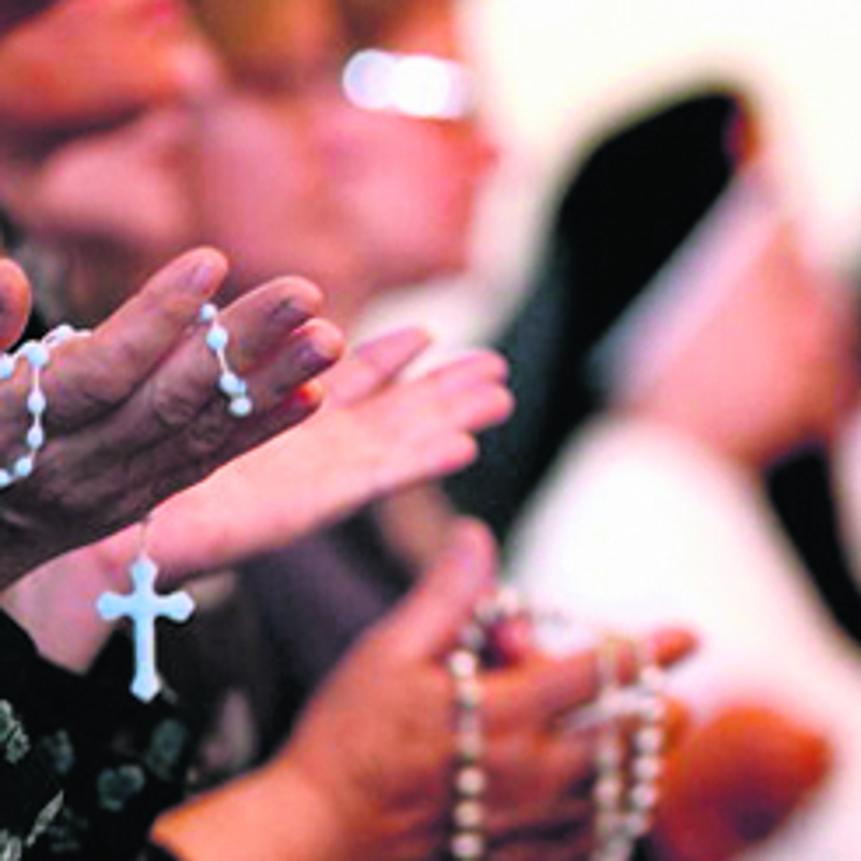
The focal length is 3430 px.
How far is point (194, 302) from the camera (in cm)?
94.7
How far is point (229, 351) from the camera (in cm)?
95.3
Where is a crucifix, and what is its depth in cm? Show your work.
Location: (145, 621)
Opposite edges: (141, 551), (145, 701)
Span in the image = √((145 - 141)² + (701 - 551)²) = 150 px
Actual span ≈ 4.6 cm
Distance from the camera = focal length · actual span / span in the image = 3430 · 4.6 / 150 = 105.2 cm
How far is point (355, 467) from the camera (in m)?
1.278
